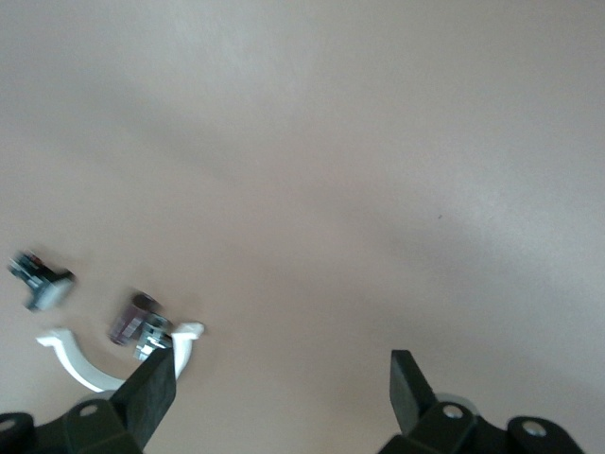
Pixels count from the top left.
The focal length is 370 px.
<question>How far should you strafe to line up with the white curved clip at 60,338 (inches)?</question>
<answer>11.4 inches to the left, roughly.</answer>
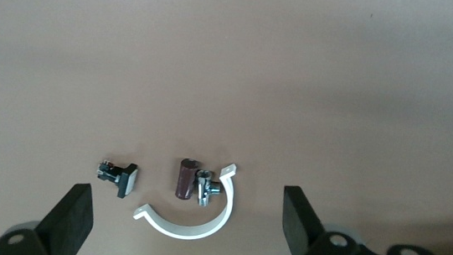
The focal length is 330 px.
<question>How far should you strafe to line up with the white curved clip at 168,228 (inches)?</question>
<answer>2.3 inches to the left, roughly.</answer>
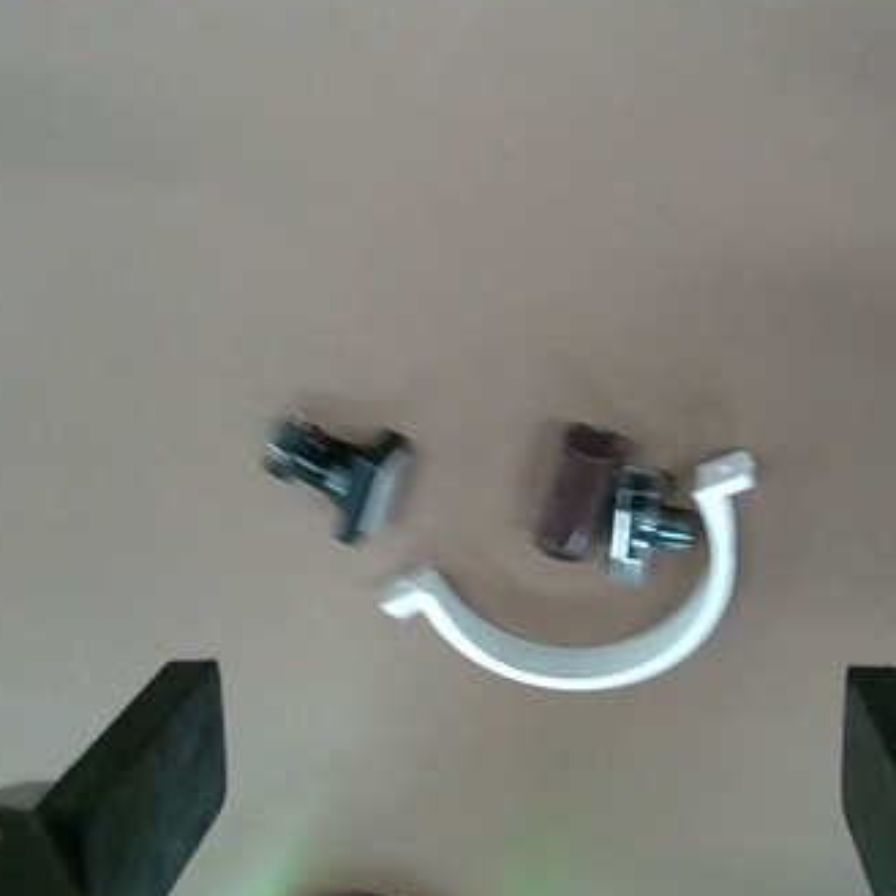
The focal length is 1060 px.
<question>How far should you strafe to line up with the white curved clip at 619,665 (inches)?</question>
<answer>0.8 inches to the right, roughly.</answer>
